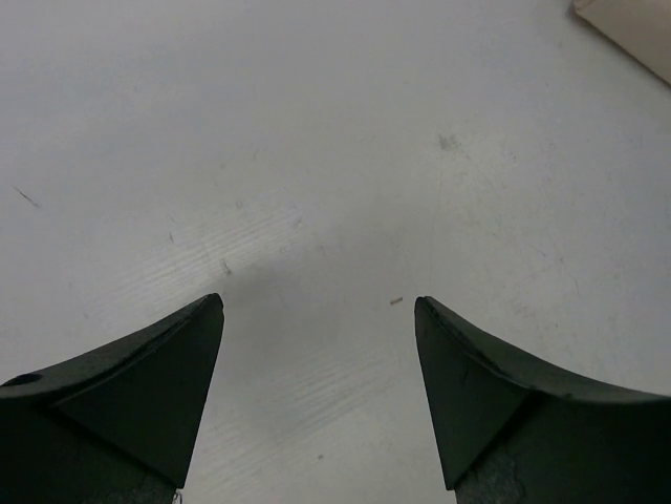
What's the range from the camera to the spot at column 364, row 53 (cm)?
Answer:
approx. 31.0 centimetres
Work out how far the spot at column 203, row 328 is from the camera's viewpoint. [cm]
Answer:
approx. 12.8 centimetres
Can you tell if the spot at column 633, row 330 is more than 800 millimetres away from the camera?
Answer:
no
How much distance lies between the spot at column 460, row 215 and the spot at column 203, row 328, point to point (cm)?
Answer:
approx. 24.2 centimetres
